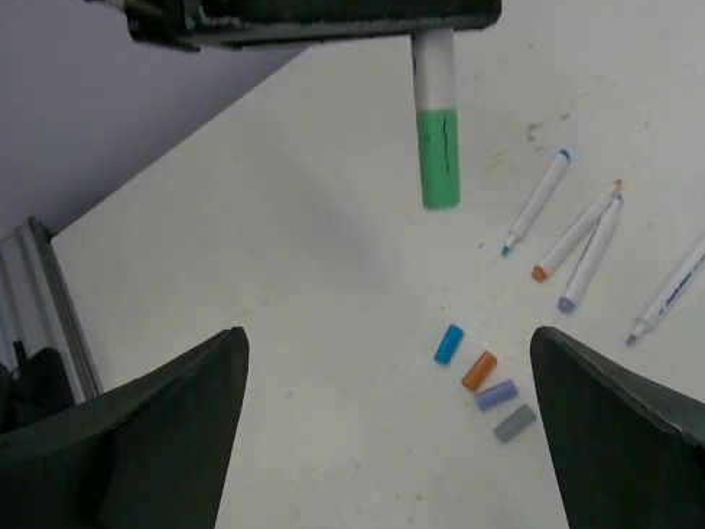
Would moving the gripper 0.1 meters in its pointing direction leave it still before the green cap? -> no
Should the hand be moved left or right to match up with the green cap? -> right
I need to center on the white pen at (659,305). Shift left or right? -> right
